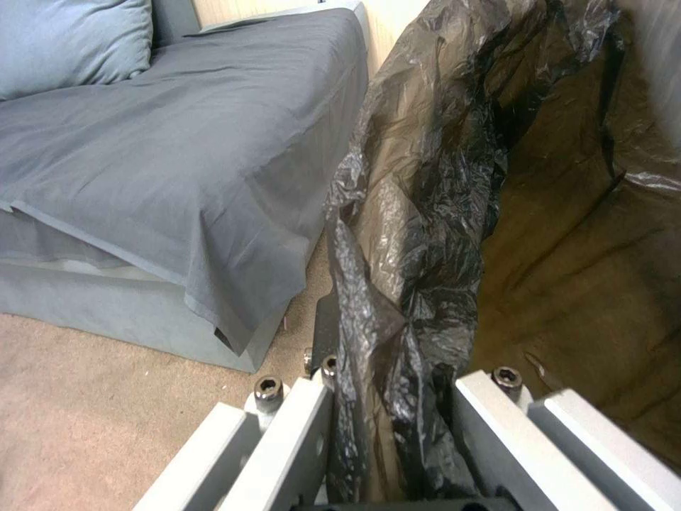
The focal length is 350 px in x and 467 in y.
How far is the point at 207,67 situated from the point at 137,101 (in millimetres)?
160

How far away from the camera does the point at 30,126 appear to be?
750 millimetres

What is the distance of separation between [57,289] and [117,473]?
30.4cm

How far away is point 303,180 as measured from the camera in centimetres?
59.1

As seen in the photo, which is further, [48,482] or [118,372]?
[118,372]

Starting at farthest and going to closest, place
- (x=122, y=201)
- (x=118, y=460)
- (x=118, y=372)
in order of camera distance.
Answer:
1. (x=118, y=372)
2. (x=118, y=460)
3. (x=122, y=201)

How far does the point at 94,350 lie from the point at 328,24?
0.735 meters

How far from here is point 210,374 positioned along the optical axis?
0.626 m

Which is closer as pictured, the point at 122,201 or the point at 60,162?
the point at 122,201

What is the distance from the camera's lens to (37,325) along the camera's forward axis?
76.0 centimetres

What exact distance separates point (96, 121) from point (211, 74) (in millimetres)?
234

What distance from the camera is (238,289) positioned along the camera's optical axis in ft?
1.524

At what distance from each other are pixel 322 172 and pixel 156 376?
0.422m

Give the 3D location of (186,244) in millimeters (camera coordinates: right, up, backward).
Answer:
(-189, 16, -433)

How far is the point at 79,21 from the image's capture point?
87.2 centimetres

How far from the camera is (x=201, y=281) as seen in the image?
1.401ft

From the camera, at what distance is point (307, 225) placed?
0.599 metres

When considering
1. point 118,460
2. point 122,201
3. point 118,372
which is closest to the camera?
point 122,201

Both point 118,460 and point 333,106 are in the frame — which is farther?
point 333,106

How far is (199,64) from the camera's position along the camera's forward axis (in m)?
0.812

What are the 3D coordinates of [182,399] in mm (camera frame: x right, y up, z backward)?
(-274, -182, -608)

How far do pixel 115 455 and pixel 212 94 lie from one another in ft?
1.635

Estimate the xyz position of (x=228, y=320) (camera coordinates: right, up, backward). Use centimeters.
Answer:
(-14.3, -5.8, -45.2)
